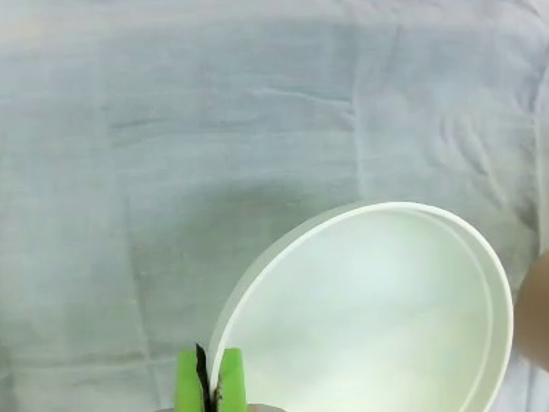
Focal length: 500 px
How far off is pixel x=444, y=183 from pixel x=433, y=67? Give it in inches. 2.3 inches
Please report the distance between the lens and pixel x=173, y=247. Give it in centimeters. 21.9 centimeters
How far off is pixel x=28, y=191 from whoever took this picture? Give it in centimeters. 19.9 centimeters
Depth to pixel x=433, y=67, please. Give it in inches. 9.2 inches
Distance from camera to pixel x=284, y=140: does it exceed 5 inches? yes
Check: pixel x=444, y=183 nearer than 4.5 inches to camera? no
